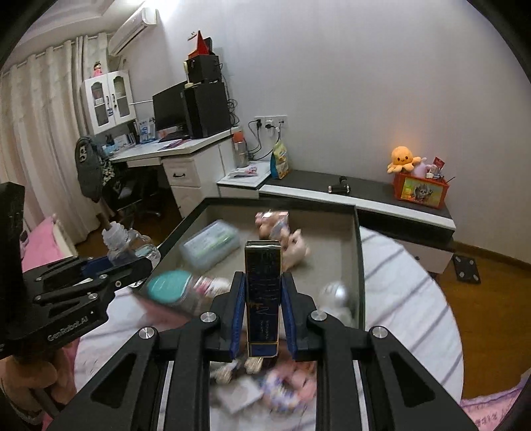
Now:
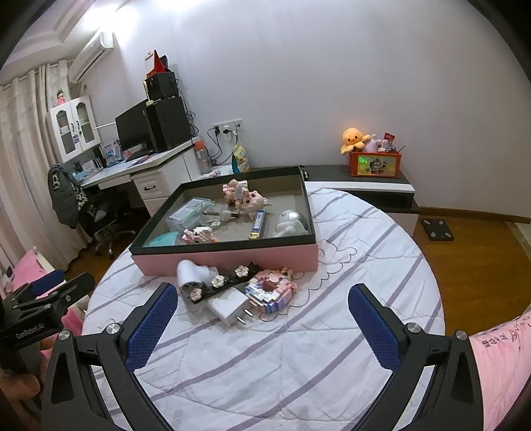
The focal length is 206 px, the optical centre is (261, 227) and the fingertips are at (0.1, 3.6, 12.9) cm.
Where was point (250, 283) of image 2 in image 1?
[268, 379]
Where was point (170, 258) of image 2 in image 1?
[176, 314]
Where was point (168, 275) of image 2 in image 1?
[172, 323]
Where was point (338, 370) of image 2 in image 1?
out of view
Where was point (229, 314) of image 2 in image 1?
[237, 409]
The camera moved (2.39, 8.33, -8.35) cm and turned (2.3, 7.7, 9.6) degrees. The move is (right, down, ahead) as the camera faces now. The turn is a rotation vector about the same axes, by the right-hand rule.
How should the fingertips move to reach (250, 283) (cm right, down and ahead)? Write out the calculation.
In image 1: (268, 379)
Lens distortion: too large to triangulate
Estimated depth ≈ 23.7 cm
Right of the camera ≈ -1.3 cm
Down from the camera ≈ 6.7 cm
Offset = (right, down, depth) - fingertips = (-1.3, 6.7, 23.7) - (0.1, 3.6, 12.9) = (-1.4, 3.1, 10.8) cm
Is that point where the fingertips would close? no
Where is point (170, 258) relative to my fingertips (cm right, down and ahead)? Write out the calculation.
In image 1: (176, 314)
Lens distortion: too large to triangulate
Estimated depth ≈ 27.1 cm
Right of the camera ≈ -13.0 cm
Down from the camera ≈ 4.4 cm
Offset = (right, down, depth) - fingertips = (-13.0, 4.4, 27.1) - (0.1, 3.6, 12.9) = (-13.1, 0.8, 14.2) cm
Is that point where the fingertips would close? no
